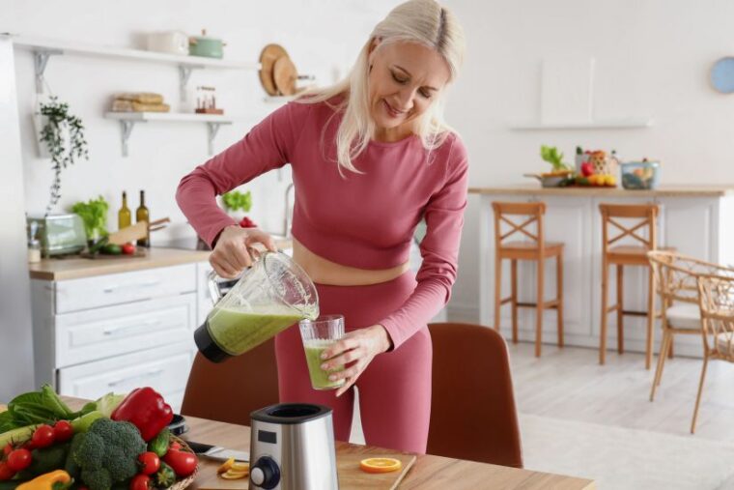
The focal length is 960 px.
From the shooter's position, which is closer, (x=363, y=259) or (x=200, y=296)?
(x=363, y=259)

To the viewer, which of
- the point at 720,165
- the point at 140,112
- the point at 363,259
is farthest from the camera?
the point at 720,165

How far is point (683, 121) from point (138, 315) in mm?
3903

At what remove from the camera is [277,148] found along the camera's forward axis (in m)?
1.90

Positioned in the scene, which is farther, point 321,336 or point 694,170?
point 694,170

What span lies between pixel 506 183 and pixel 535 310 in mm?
1192

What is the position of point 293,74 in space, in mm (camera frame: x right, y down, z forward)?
(-440, -1012, 5723)

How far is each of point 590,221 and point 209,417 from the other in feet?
13.3

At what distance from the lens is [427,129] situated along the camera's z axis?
1.89 meters

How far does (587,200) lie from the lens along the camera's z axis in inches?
227

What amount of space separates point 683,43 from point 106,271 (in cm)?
412

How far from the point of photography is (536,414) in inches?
178

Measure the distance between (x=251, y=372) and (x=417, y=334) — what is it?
0.44 metres

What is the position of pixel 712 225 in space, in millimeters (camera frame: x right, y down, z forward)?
(1930, -108, 5375)

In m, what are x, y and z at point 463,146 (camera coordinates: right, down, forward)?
(0.19, -0.20, 1.92)

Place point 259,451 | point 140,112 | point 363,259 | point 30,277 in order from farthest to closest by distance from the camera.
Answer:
point 140,112 → point 30,277 → point 363,259 → point 259,451

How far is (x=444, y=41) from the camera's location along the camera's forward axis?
1.69 metres

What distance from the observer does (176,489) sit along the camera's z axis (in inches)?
49.9

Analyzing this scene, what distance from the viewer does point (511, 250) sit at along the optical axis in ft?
18.8

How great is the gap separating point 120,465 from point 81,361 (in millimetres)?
2672

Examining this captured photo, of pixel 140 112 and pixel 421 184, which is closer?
pixel 421 184

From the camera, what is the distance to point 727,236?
543 centimetres

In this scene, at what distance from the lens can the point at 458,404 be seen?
2.07 m
